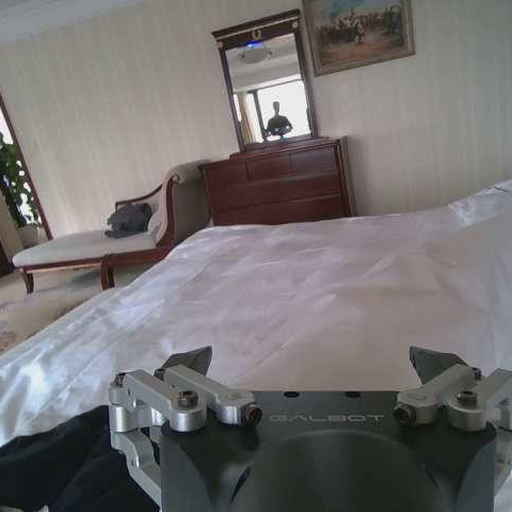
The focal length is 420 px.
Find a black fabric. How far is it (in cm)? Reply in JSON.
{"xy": [129, 221], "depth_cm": 361.4}
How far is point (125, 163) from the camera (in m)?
4.044
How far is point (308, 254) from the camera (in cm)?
131.7
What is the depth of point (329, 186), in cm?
321.5
